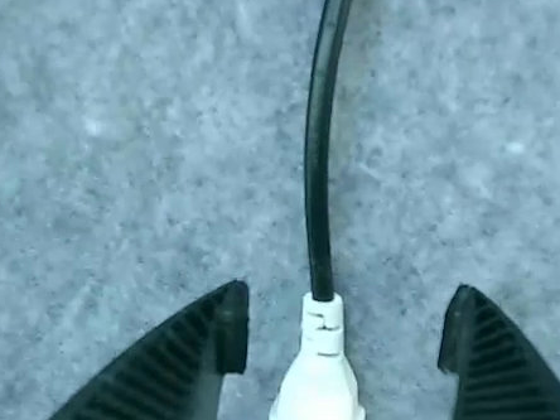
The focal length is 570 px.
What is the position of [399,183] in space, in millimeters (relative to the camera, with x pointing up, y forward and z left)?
(6, 125, -26)

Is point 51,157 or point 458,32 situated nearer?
point 458,32

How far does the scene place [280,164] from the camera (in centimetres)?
12.8

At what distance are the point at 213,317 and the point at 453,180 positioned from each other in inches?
2.30

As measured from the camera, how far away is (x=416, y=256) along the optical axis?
0.131m

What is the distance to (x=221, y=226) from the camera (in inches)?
5.37

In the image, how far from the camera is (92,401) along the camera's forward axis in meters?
0.090

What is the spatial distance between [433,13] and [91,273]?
103 millimetres

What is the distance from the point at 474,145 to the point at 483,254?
0.026 metres

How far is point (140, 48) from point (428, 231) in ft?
0.247

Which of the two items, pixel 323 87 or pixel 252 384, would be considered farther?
pixel 252 384

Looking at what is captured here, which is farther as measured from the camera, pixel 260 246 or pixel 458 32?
pixel 260 246

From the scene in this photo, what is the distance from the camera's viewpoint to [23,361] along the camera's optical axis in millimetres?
164

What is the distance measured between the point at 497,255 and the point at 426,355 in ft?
0.102

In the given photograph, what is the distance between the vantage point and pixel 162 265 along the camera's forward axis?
14.4cm

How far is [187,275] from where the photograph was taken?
14.3cm

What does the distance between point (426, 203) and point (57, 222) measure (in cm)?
9.1

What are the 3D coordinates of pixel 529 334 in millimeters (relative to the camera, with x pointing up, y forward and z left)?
(-29, 133, -58)

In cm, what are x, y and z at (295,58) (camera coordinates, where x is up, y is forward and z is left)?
(3.2, 11.9, -0.3)

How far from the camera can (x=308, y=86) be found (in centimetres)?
12.0

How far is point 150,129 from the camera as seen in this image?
0.130 m
